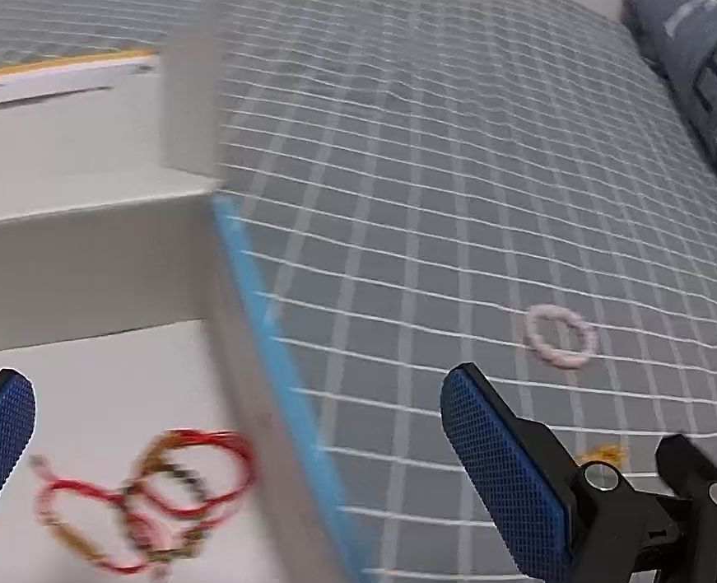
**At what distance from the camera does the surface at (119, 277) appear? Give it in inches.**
~10.8 in

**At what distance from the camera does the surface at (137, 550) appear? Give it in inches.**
~9.4 in

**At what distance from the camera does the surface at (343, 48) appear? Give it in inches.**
~27.7 in

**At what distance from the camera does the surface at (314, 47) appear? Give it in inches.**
~27.1 in

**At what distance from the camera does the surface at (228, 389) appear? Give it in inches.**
~12.5 in

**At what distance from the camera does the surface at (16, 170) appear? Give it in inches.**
~14.8 in

